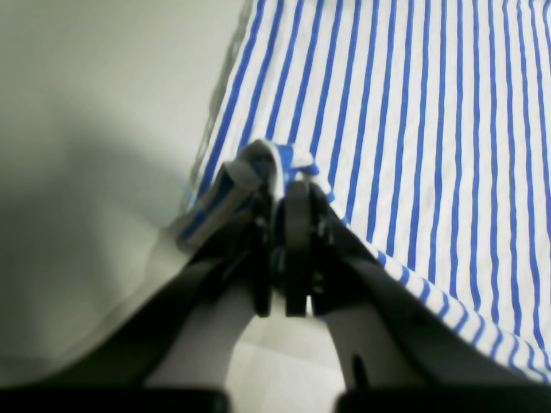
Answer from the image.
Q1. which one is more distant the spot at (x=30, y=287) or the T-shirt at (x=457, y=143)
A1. The T-shirt at (x=457, y=143).

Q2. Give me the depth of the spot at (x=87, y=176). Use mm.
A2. Approximately 193mm.

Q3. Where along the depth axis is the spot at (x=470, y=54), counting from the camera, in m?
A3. Close to 0.279m.

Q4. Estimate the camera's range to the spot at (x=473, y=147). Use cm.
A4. Approximately 25.4cm.

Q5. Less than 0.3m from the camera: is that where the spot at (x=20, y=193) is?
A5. Yes

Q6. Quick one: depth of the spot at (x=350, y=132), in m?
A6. Somewhere near 0.235m.

